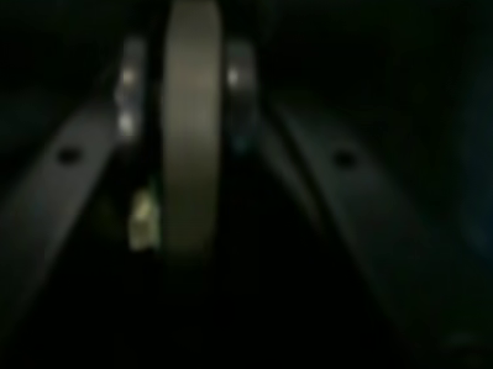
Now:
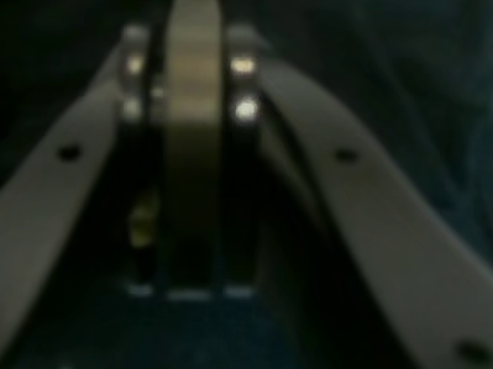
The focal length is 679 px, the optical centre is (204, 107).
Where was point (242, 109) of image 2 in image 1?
moved
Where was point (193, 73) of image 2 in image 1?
moved
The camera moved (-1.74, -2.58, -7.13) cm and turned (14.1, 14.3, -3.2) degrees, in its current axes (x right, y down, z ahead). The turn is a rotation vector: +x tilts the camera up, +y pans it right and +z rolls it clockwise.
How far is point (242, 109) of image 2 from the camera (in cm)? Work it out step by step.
Same point in image 1: it moved, so can't triangulate
Depth by eye: about 9.4 cm
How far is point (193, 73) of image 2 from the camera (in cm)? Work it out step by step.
Same point in image 1: it moved, so can't triangulate
Depth by eye: about 9.6 cm
